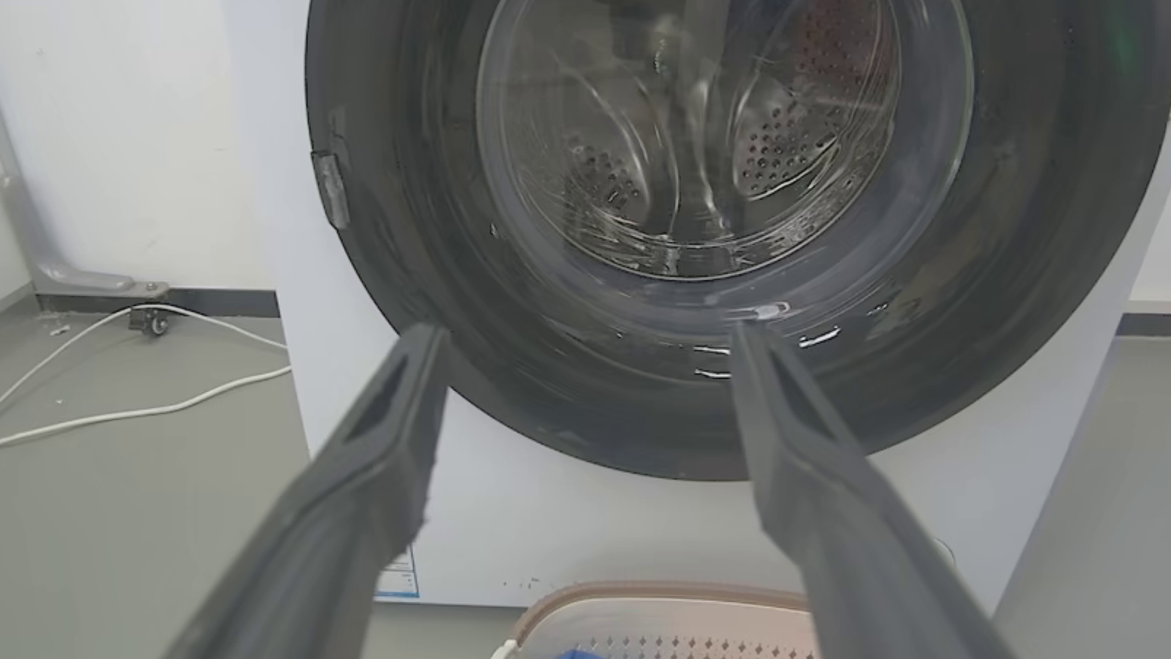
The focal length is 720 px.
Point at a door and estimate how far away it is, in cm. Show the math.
Position in the image: (1074, 89)
Edge pixels: (309, 138), (1161, 138)
Size in the image = 1161 − 309 = 852 px
True size ≈ 49.0 cm
Distance from the camera = focal length × true size / size in the image = 720 × 49.0 / 852 = 41.4 cm
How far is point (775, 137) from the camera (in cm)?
50.4
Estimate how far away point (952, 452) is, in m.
0.559
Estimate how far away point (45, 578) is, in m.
0.728
